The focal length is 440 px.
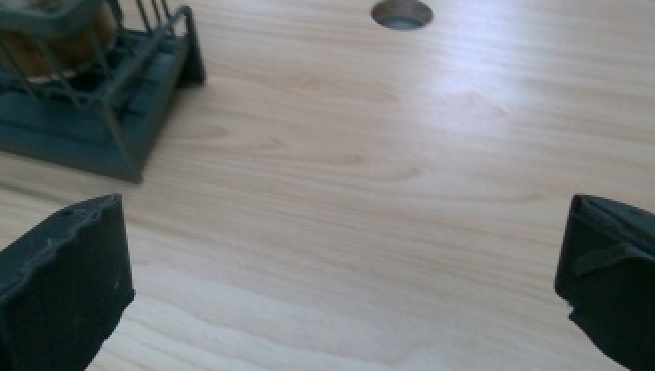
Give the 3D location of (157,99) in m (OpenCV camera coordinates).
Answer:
(-0.099, -0.050, 0.246)

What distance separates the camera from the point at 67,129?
243mm

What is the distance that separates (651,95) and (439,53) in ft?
0.441

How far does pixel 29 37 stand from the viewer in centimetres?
19.7

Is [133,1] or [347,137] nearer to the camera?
[347,137]

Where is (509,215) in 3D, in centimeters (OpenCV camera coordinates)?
(9.3, 1.5, 22.8)

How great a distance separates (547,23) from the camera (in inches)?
13.27

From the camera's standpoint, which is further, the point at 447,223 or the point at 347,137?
the point at 347,137

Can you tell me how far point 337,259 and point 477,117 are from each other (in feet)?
0.435

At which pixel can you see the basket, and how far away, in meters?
[11,111], 0.251 meters

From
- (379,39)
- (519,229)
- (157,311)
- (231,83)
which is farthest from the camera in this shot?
(379,39)

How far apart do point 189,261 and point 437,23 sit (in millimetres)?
258

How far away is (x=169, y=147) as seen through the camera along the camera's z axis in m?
0.259

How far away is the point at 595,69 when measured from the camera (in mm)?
302

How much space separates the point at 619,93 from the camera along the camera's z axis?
0.286 metres

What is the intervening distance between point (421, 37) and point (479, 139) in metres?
0.108

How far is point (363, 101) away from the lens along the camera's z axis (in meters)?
0.283

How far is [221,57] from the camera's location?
315mm
